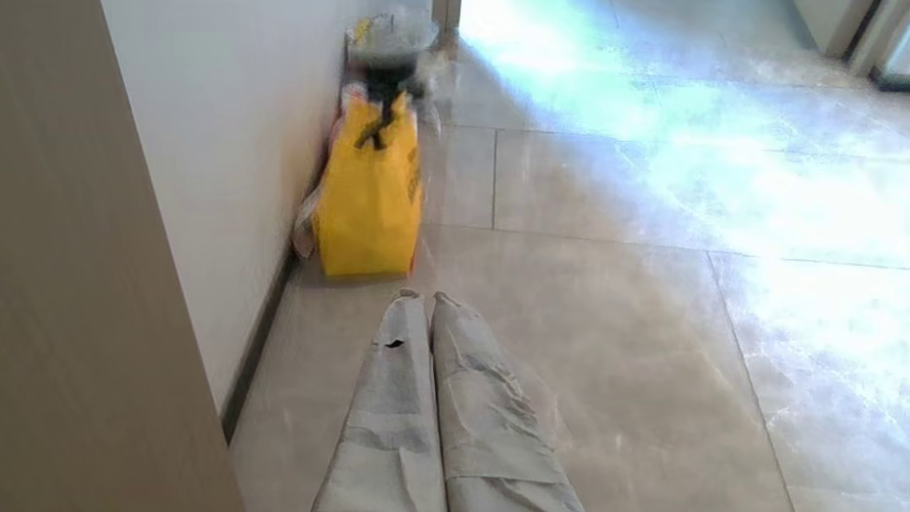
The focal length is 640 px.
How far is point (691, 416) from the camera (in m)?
0.94
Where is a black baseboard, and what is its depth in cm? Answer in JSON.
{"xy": [238, 394], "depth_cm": 94.1}
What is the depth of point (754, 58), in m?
1.83
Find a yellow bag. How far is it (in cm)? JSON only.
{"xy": [368, 208], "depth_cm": 102.5}
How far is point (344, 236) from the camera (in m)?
1.07
